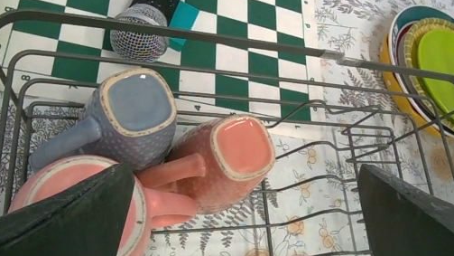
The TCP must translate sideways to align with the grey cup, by 6.9 centimetres left.
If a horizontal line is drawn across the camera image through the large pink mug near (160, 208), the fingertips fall above it.
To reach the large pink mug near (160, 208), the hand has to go left.
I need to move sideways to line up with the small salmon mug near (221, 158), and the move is 1.5 centimetres left.
